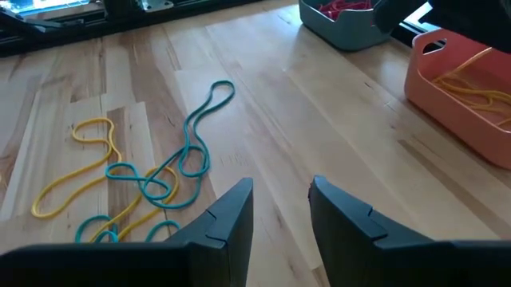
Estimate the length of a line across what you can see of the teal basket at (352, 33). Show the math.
Physical size ≈ 13.8 cm
Opposite edges: (301, 17), (390, 36)
Apparent size = √((390 - 301)² + (36 - 17)²) = 91 px
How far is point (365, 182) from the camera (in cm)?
22.0
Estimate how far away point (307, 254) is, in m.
0.183
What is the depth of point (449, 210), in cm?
19.9
